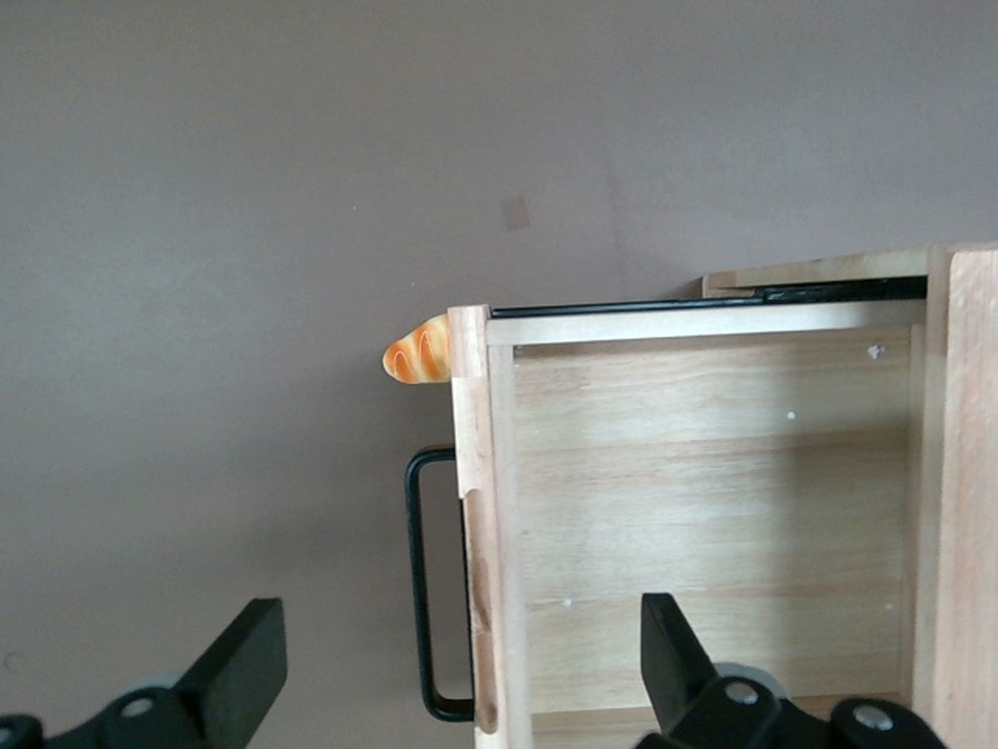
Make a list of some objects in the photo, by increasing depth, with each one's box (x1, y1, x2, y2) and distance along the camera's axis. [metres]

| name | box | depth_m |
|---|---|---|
| wooden drawer | [449, 248, 998, 749] | 0.399 |
| croissant | [382, 314, 451, 384] | 0.556 |

